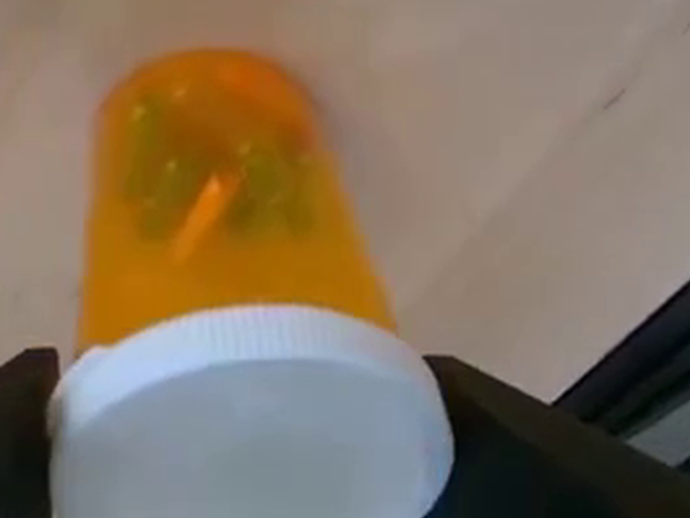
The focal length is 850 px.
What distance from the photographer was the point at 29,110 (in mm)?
128

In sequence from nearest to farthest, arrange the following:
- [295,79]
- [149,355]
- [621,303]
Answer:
[149,355], [295,79], [621,303]

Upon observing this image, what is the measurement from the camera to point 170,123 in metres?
0.117

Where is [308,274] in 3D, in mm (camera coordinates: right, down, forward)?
(-5, 2, 97)

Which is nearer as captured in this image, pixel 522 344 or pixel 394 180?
pixel 394 180

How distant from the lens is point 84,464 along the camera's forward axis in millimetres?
85

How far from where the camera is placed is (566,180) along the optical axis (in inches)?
6.51

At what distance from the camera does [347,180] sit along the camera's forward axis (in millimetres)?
153

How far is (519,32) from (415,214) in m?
0.038

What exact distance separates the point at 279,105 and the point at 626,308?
10.2 centimetres

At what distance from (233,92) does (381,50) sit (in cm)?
2.7

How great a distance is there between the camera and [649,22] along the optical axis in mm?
146

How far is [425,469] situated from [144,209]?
46 millimetres

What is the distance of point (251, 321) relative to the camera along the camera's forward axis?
83 mm

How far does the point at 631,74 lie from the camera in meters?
0.152

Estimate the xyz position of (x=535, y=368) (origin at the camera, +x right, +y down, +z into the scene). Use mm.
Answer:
(41, 25, 202)

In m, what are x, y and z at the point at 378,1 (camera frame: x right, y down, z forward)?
(0.005, -0.039, 0.131)

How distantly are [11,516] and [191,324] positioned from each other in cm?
2.6

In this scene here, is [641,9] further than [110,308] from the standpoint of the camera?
Yes

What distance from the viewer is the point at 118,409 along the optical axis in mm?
82

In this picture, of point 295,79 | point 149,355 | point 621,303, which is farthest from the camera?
point 621,303

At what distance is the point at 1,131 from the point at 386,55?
0.063 m
